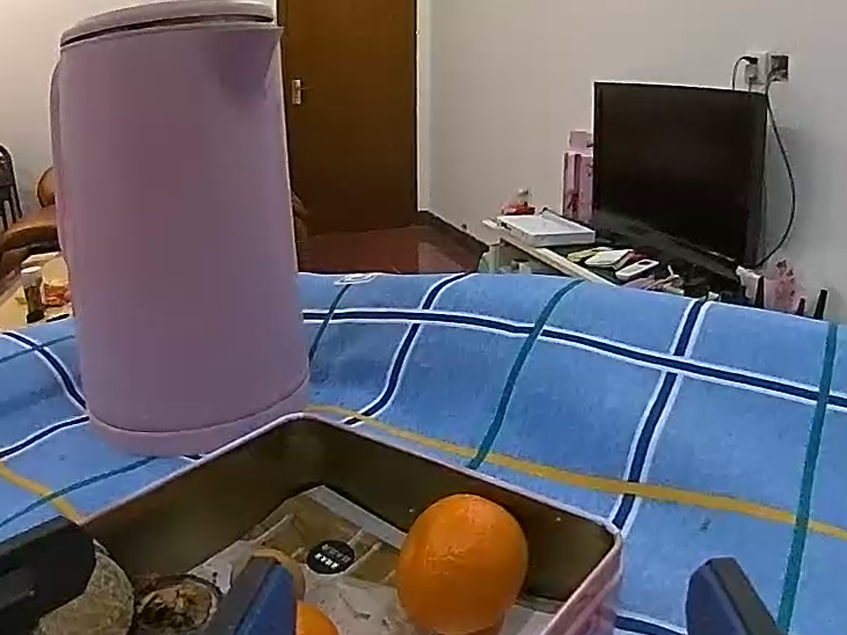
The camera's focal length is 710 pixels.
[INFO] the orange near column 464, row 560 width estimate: 1.6 inches
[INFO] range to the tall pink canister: 11.4 inches
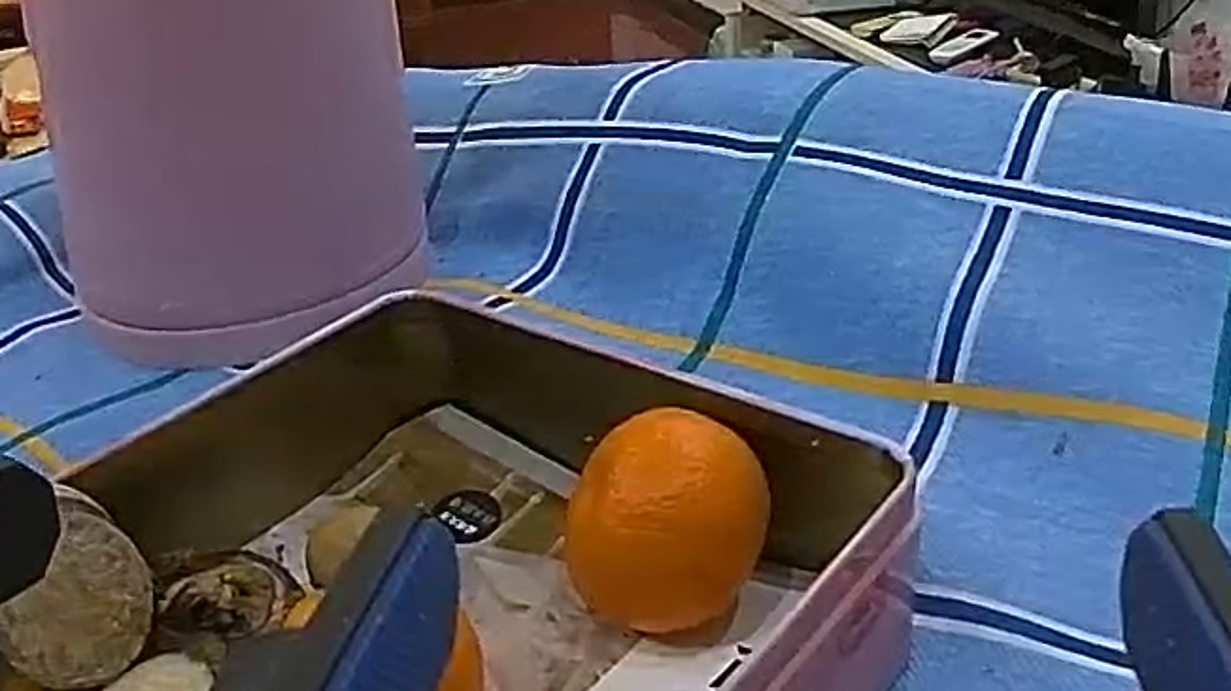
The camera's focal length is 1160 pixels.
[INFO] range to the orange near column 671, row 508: 8.7 inches
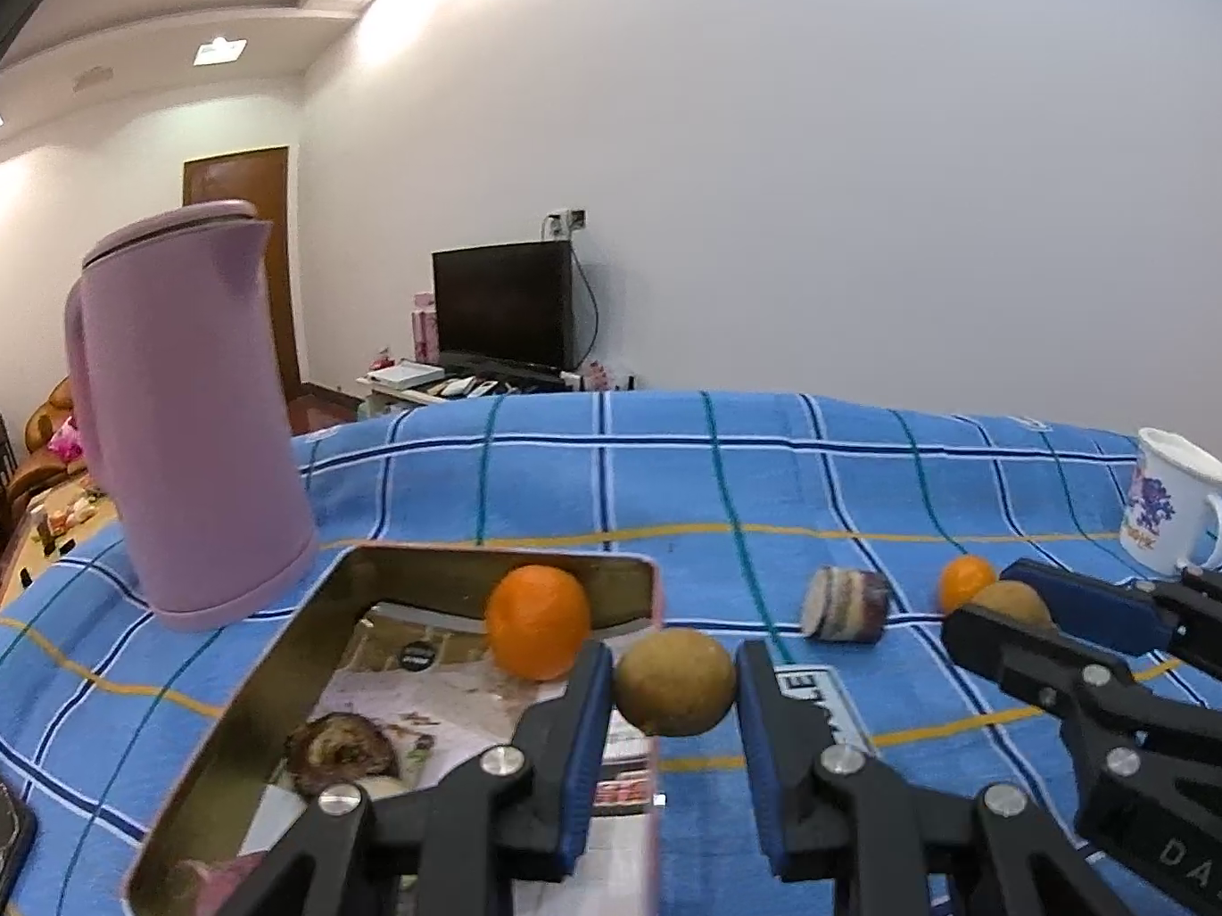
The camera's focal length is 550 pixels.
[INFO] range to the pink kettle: 8.8 inches
